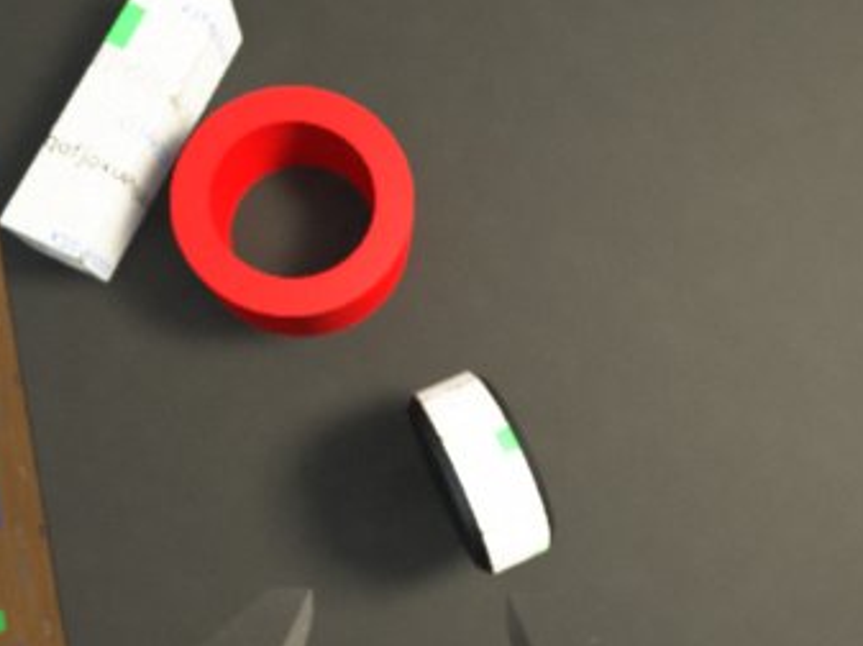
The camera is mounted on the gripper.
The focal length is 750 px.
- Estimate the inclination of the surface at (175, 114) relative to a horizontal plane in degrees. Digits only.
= 89
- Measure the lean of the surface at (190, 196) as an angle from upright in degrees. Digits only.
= 90
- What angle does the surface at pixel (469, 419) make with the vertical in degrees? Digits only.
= 59
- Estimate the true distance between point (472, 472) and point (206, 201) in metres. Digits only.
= 0.172
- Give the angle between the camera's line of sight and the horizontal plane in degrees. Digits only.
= 77
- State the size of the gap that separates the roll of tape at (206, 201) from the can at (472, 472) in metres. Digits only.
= 0.050
